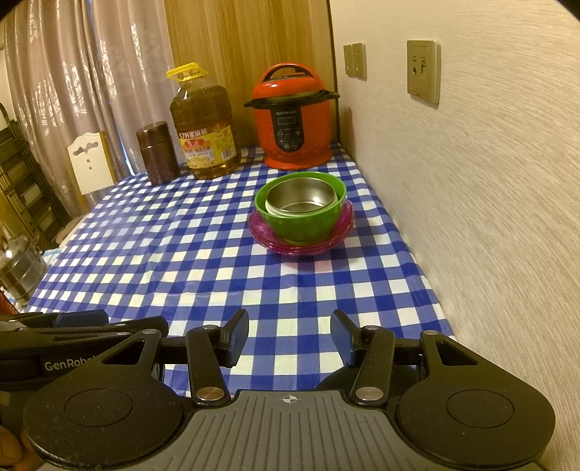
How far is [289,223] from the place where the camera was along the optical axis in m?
0.403

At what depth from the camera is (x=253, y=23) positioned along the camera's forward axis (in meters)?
0.622

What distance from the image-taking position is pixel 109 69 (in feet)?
4.043

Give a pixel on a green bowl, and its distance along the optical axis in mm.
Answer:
(300, 225), 401 mm

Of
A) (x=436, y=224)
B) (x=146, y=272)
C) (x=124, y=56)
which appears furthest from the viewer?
(x=124, y=56)

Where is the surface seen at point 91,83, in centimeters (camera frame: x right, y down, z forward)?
(-138.9, -117.8, 125.0)

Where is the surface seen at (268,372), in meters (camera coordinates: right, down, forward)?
(-0.025, 0.150, 0.309)

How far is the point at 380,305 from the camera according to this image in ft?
1.202

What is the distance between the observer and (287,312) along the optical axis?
37.9cm

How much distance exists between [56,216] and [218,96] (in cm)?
235.7

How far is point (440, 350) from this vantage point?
7.3 centimetres

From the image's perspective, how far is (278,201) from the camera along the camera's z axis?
0.475m

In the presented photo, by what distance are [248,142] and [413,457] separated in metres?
0.975

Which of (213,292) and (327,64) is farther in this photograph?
(327,64)

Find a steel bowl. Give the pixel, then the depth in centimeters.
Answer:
(302, 198), 48.8 centimeters

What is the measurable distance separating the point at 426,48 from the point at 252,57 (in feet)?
2.138

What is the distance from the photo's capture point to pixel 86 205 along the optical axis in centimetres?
156.6

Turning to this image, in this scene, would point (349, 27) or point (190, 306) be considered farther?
point (349, 27)

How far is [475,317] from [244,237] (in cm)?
42.5
